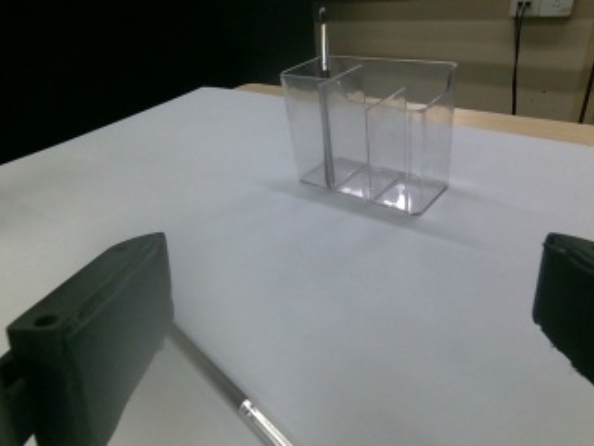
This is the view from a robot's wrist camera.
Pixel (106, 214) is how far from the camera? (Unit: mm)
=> 384
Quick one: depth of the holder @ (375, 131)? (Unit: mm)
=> 290
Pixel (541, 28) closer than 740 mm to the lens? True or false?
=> false
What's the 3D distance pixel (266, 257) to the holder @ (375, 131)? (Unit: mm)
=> 121
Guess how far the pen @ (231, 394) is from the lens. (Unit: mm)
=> 206
